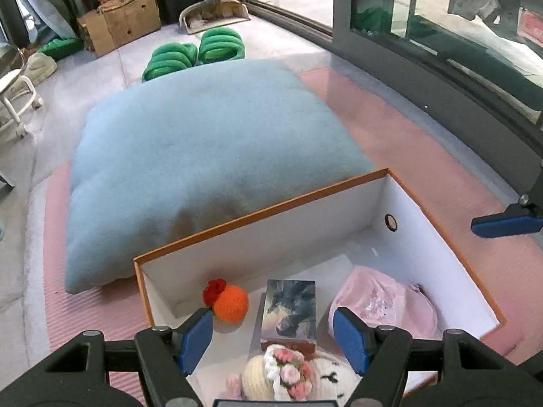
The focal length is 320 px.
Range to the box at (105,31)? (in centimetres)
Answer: 89.0 cm.
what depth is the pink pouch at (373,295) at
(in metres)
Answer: 0.315 m.
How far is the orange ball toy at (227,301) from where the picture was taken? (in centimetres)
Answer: 32.0 cm.
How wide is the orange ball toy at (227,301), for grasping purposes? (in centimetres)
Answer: 5.0 cm.
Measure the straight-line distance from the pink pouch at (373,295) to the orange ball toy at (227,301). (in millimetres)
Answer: 150 mm.
